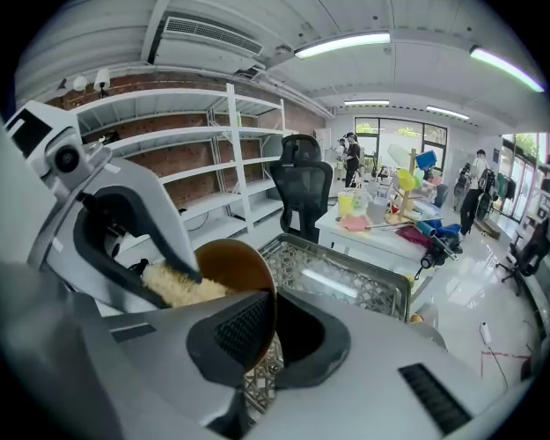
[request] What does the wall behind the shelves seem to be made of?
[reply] It seems to be made of brick.
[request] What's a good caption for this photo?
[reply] Robot grippers at work in a bright workshop
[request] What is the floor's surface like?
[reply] smooth and shiny
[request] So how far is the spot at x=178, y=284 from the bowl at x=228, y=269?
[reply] Roughly 2.9 inches in a straight line.
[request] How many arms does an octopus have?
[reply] An octopus has eight arms.
